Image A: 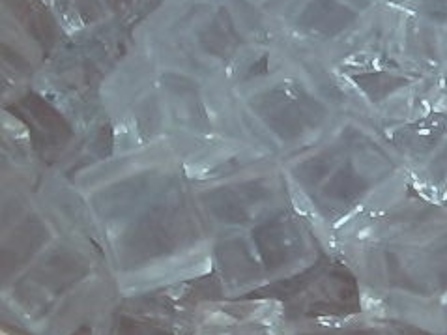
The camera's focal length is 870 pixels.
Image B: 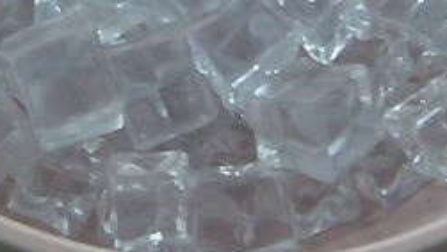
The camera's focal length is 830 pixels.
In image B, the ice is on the right.
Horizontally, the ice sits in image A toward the left.
